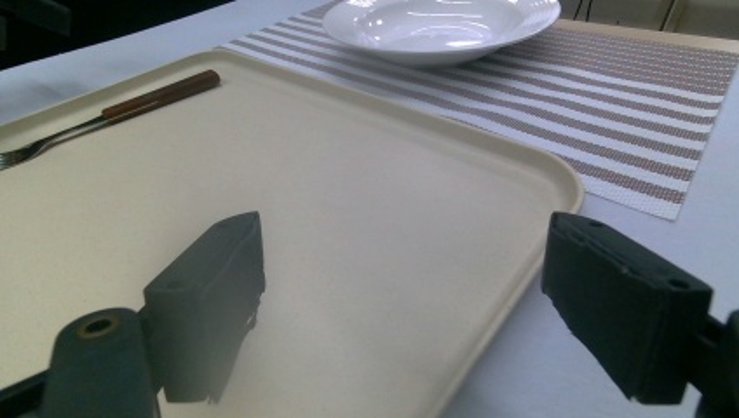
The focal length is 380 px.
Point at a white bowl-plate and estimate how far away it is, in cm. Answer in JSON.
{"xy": [419, 32], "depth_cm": 38.1}
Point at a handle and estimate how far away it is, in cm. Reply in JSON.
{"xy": [199, 82], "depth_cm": 32.9}
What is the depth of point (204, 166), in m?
0.25
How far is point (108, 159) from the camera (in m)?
0.27
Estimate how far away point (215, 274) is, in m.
0.07
